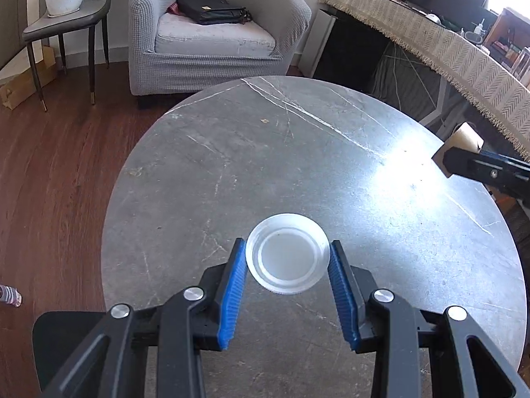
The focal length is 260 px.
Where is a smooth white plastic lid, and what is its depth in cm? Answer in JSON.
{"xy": [288, 252], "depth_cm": 12.0}
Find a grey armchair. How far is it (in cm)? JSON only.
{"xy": [177, 54], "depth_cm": 79.5}
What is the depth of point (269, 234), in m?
0.12
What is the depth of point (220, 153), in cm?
21.3
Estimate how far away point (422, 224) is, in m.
0.23
